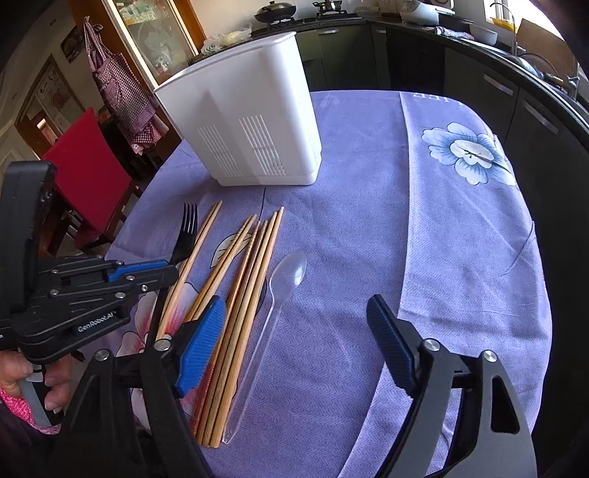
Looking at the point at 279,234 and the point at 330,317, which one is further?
the point at 279,234

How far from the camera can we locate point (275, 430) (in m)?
0.127

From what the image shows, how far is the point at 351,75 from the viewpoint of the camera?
1286 mm

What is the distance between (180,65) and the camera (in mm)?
1020

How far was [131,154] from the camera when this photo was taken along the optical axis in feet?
5.867

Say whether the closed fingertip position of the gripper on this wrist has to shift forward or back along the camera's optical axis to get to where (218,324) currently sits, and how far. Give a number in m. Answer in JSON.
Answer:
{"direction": "back", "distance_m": 0.024}

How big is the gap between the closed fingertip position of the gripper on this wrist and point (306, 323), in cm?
4.8

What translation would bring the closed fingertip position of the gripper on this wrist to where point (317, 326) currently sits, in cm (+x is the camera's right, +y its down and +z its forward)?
(1.8, 2.7, 3.6)

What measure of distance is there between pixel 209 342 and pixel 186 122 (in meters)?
0.207

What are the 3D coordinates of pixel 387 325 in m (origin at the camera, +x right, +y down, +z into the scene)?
(0.041, 0.036, 0.088)

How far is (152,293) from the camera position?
0.222 m

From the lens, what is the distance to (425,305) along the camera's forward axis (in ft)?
0.485

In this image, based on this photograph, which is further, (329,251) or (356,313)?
(329,251)

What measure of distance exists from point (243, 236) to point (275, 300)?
77 millimetres

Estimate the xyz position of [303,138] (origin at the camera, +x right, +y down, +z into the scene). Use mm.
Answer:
(10, -95, 190)

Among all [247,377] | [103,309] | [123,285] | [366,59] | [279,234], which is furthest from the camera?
[366,59]

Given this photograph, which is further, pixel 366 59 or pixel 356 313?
pixel 366 59

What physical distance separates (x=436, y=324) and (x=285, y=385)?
12.2cm

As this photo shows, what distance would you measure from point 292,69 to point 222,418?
28.2 cm

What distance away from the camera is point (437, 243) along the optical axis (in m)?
0.170

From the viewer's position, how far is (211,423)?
0.132 m

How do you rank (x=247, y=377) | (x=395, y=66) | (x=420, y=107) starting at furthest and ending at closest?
(x=395, y=66), (x=420, y=107), (x=247, y=377)

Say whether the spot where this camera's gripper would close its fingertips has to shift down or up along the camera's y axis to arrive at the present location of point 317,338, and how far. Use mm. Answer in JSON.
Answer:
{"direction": "down", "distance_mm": 35}

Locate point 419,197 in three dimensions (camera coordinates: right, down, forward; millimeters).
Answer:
(127, -46, 198)

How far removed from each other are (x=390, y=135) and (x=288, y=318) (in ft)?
0.843

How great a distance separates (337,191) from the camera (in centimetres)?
22.6

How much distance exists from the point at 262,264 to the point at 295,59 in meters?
0.182
